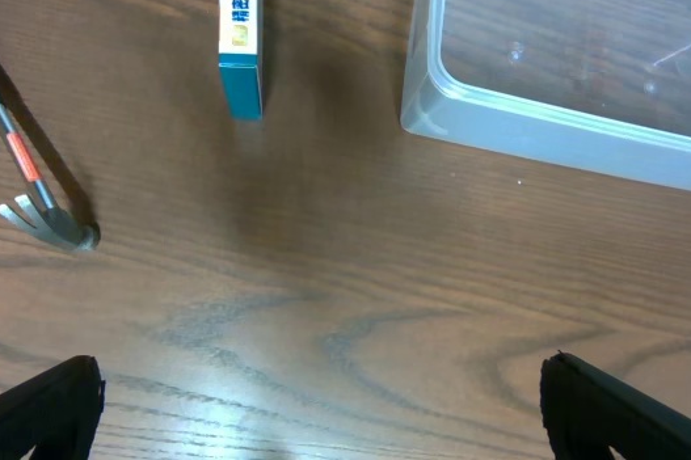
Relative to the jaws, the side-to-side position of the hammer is 15.9 centimeters to the left.
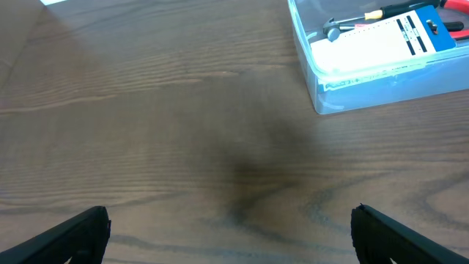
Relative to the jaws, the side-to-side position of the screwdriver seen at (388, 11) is 22.9 centimeters to the right.
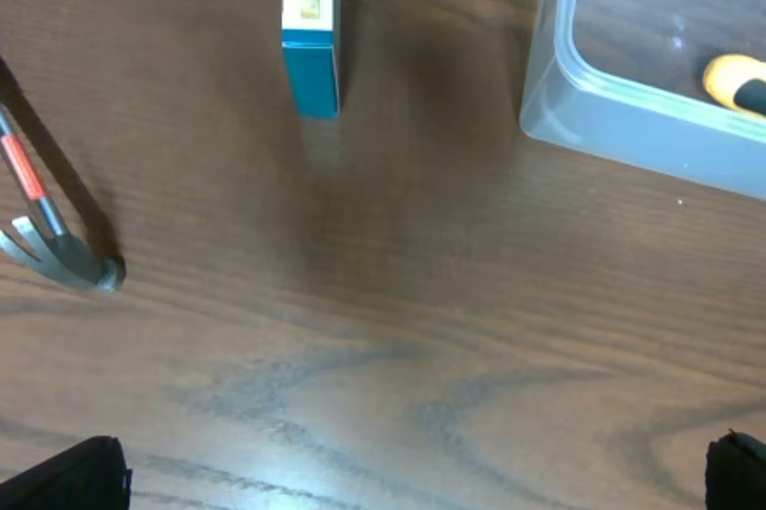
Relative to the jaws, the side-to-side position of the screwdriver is 17.1 centimeters to the right.
